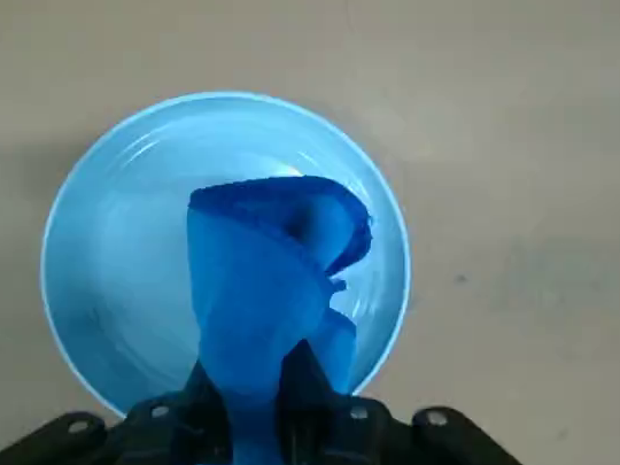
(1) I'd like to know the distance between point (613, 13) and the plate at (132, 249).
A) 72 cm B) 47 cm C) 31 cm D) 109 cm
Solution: C
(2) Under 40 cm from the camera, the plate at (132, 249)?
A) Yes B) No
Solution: A
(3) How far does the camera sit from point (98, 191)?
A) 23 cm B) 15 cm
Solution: A
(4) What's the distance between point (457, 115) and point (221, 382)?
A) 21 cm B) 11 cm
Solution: A
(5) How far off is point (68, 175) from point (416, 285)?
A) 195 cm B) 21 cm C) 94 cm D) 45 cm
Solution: B
